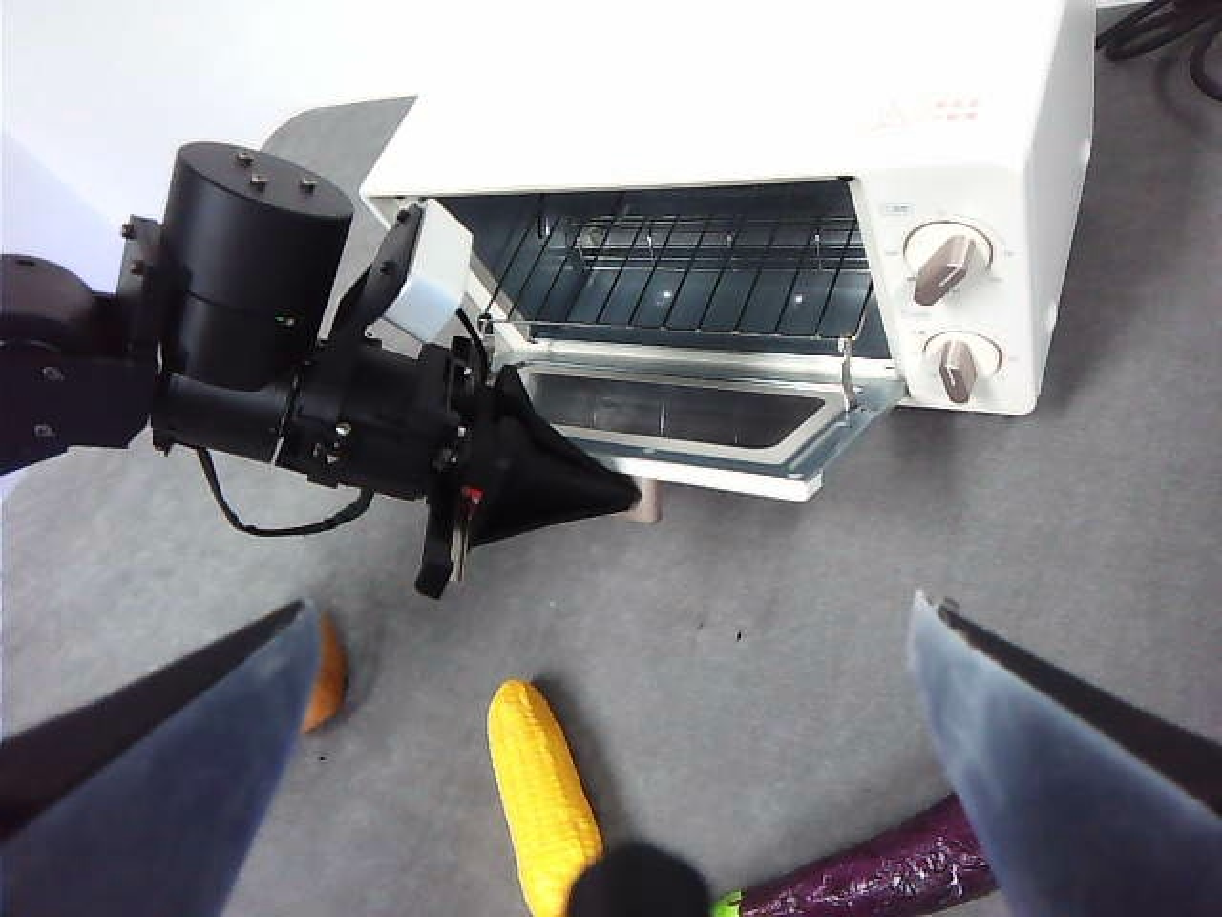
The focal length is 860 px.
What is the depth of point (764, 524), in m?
0.521
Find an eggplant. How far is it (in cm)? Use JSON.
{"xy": [923, 868], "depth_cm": 37.4}
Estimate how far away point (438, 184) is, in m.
0.472
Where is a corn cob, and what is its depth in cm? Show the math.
Pixel: (554, 830)
Opposite edges: (504, 806), (582, 787)
Span in the image = √((582 - 504)² + (806 - 787)²) = 80 px
Real span ≈ 4.1 cm
Depth = focal length × real span / span in the image = 860 × 4.1 / 80 = 44.1 cm
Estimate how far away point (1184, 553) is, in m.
0.423
